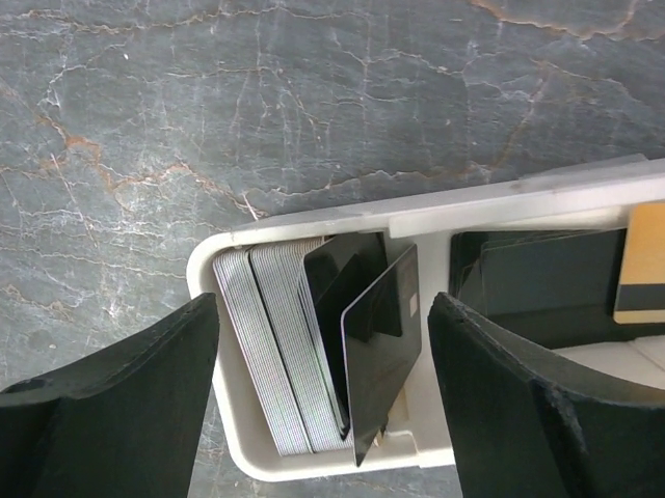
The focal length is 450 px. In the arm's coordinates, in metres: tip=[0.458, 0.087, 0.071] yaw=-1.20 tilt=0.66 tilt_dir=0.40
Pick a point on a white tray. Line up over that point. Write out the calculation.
White tray: pixel (574, 197)
Going straight down, the gripper lands at: (323, 300)
Error right in the image ≈ 0.079 m
Error up in the image ≈ 0.034 m
Image right, in the arm's axes = (cos(yaw), sin(yaw)) = (cos(-1.20), sin(-1.20)) = (0.362, -0.932)
Image up, in the arm's axes = (-sin(yaw), cos(yaw)) = (0.932, 0.362)
Move = error right * image right + error up * image up = 0.079 * (0.362, -0.932) + 0.034 * (0.932, 0.362) = (0.060, -0.061) m
New position = tip + move = (0.458, 0.087) + (0.060, -0.061) = (0.518, 0.026) m
Distance to move = sqrt(0.060^2 + (-0.061)^2) = 0.086 m
Lined up to begin with (within 0.02 m)? 0.086 >= 0.02, so no
